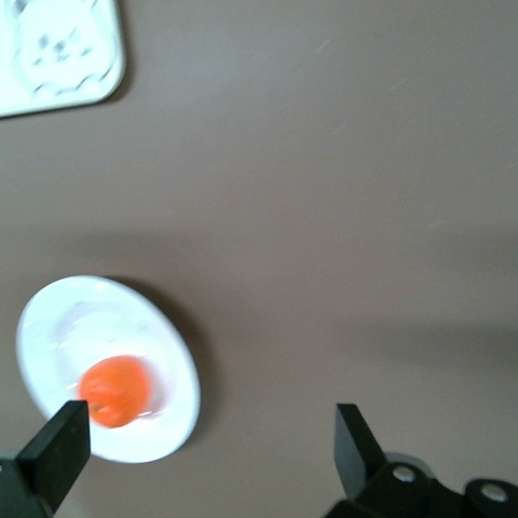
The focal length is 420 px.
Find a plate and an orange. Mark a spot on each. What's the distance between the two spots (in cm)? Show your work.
Plate: at (83, 321), depth ~ 46.7 cm
Orange: at (114, 387), depth ~ 42.8 cm
Gap in the image plane ~ 7.9 cm
Depth gap = 46.7 - 42.8 = 3.9 cm
Straight-line distance = sqrt(gap in the image plane**2 + depth gap**2) = sqrt(7.9**2 + 3.9**2) = 8.8 cm
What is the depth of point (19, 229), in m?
0.47
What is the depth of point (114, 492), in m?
0.56
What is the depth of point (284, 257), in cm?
38.2
